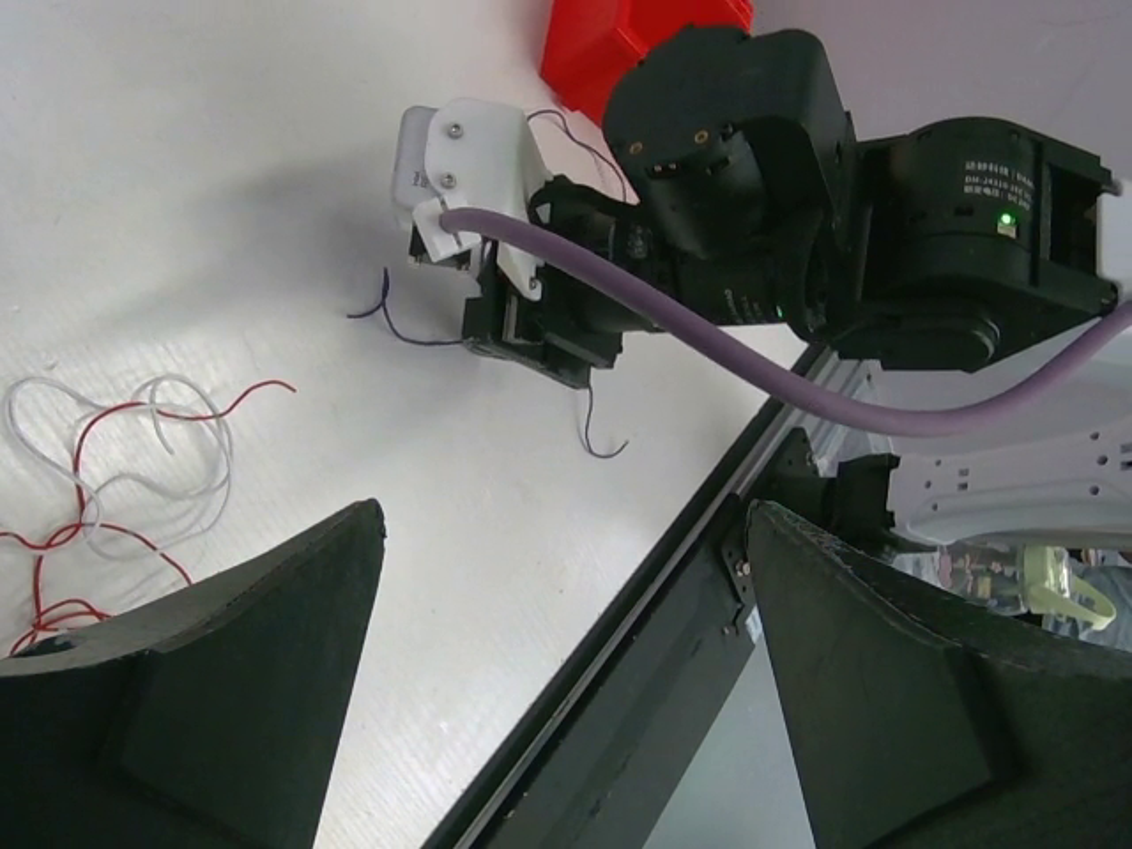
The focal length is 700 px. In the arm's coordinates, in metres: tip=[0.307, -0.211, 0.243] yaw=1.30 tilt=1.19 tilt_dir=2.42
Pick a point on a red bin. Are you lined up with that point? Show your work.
Red bin: at (598, 36)
Spot straight below the gripper: (184, 511)
Offset right in the picture ≈ 0.195 m
Offset up in the picture ≈ 0.290 m
Picture right, in the arm's axes = (cos(yaw), sin(yaw)) = (cos(1.30), sin(1.30)) = (0.267, 0.964)
Picture up, in the arm's axes = (-sin(yaw), cos(yaw)) = (-0.964, 0.267)
Move = offset right · picture right + offset up · picture up = 0.195 · (0.267, 0.964) + 0.290 · (-0.964, 0.267) = (-0.227, 0.265) m
New position = tip + move = (0.307, -0.211) + (-0.227, 0.265) = (0.080, 0.054) m
Distance to move = √((-0.227)² + 0.265²) = 0.349 m
Lined up (within 0.02 m)? 0.349 ≥ 0.02, so no
